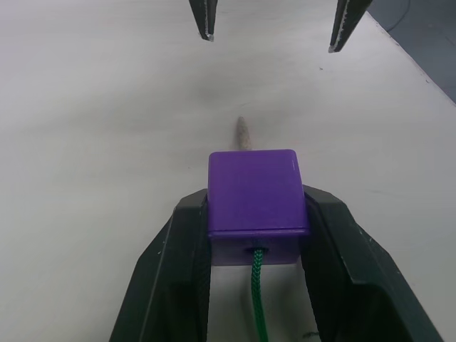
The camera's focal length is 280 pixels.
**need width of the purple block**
0.027 m

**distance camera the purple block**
0.083 m

